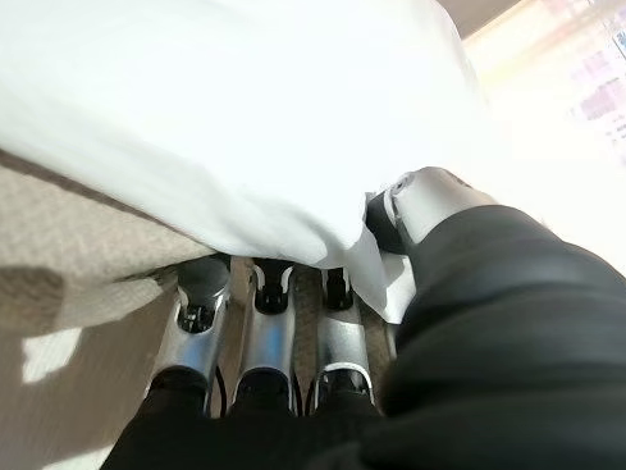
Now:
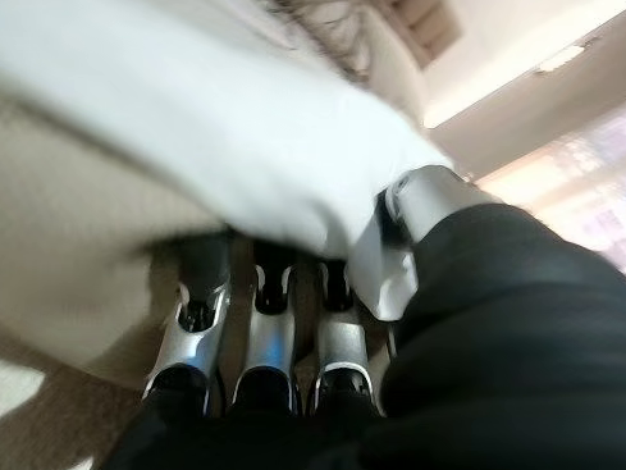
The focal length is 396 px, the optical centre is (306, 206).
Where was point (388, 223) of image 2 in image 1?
moved
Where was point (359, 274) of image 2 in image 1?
moved
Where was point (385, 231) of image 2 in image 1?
moved
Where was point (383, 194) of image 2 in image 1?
moved
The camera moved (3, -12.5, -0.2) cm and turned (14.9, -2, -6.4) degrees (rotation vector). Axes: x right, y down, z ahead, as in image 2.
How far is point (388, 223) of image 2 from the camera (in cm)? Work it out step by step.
Match in image 1: it moved, so can't triangulate
Estimated depth ≈ 11.6 cm
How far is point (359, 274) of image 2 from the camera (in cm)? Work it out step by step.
Match in image 1: it moved, so can't triangulate
Estimated depth ≈ 11.8 cm
